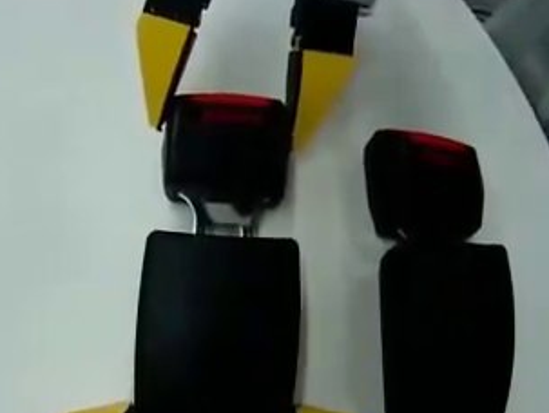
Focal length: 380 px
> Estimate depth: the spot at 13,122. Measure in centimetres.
16.8 centimetres
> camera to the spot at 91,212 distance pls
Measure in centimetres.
15.3 centimetres
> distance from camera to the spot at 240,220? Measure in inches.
6.3 inches
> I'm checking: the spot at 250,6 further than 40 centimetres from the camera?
no
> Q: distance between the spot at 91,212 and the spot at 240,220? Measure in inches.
2.5 inches
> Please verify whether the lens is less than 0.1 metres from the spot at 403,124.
no
